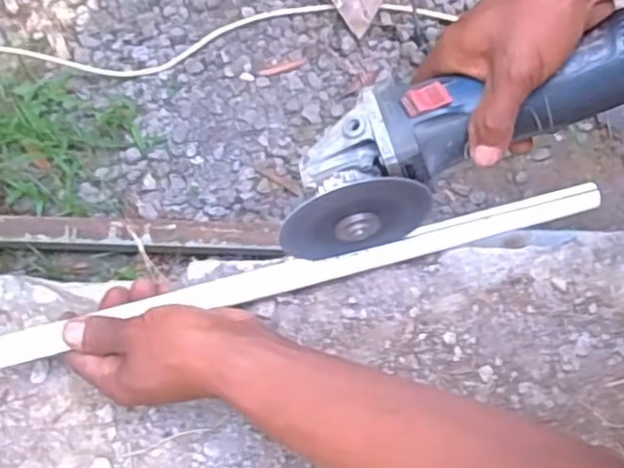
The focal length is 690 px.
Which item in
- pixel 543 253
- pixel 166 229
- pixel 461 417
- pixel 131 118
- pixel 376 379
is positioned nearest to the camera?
pixel 461 417

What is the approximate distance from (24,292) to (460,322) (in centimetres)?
31.6

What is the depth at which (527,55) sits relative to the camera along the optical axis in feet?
1.260

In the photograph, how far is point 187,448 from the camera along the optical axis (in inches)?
18.65

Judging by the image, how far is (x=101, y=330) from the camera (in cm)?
44.1

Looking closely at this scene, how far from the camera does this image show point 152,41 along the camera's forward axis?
114.7 cm

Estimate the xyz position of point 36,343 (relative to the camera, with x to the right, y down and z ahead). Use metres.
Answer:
(-0.181, 0.072, 0.464)

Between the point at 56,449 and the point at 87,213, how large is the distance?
23.95 inches

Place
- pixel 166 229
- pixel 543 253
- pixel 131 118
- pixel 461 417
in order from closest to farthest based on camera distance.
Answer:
pixel 461 417 < pixel 543 253 < pixel 166 229 < pixel 131 118

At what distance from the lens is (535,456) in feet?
0.998

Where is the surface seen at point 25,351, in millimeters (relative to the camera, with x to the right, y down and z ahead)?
(-187, 77, 463)

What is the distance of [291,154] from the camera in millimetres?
1064

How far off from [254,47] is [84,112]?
28.7 cm

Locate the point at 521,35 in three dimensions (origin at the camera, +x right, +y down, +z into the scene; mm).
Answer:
(119, -113, 384)

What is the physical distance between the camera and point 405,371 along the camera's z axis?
471 millimetres

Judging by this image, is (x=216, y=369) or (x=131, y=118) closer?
(x=216, y=369)

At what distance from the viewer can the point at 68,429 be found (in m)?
0.485

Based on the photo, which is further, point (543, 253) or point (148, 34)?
point (148, 34)

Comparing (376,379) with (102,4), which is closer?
(376,379)

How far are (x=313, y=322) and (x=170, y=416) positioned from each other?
0.117 meters

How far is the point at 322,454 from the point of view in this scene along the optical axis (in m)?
0.348

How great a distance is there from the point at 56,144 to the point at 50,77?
0.130 metres

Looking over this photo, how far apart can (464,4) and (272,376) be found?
36.30 inches
